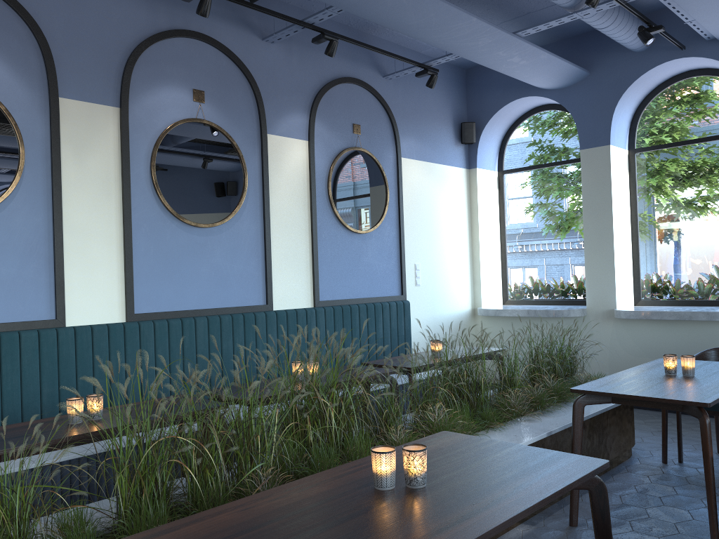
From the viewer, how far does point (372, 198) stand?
630 centimetres

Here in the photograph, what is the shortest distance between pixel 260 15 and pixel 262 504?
4.62 metres

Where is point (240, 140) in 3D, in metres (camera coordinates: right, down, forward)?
(-0.99, -1.08, 5.18)

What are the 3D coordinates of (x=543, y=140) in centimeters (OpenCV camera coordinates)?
(220, -154, 743)

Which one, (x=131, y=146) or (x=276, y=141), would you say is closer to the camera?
(x=131, y=146)

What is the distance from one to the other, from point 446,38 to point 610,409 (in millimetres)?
3198

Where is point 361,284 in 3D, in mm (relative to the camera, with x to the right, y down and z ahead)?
(24, 150, 6170)

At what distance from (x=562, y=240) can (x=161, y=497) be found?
596cm

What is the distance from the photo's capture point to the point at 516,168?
7671 millimetres

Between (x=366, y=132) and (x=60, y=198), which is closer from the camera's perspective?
(x=60, y=198)

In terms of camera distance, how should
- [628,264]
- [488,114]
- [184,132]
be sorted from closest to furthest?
[184,132]
[628,264]
[488,114]

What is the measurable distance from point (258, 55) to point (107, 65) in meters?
1.38

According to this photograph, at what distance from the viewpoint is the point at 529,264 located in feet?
24.9

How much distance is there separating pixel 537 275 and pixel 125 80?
510 centimetres

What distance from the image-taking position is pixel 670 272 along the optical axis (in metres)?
6.47

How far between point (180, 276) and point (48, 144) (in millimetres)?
1286

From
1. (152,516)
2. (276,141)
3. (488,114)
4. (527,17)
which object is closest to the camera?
(152,516)

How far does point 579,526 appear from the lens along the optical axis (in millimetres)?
3426

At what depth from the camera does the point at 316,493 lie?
6.25ft

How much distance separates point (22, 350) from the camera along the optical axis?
386cm

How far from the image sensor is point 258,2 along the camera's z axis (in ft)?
17.6

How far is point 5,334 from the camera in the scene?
3.81 metres

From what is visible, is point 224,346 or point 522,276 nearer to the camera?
point 224,346
